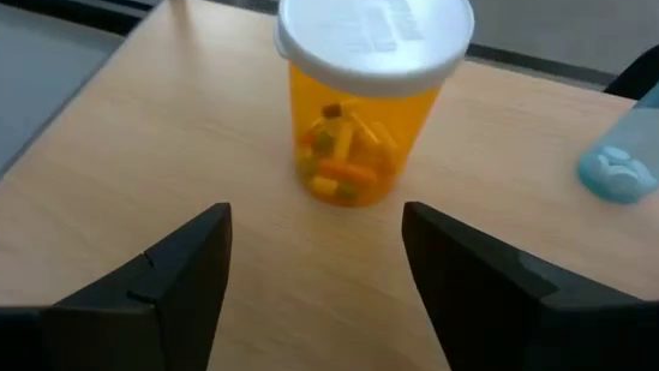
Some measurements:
compared to the pale blue vial, the upright orange pill bottle is more to the left in this shot.
the depth move for the pale blue vial to reach the upright orange pill bottle, relative to the camera, is closer
In image terms, the vertical direction the upright orange pill bottle must move to reach the pale blue vial is down.
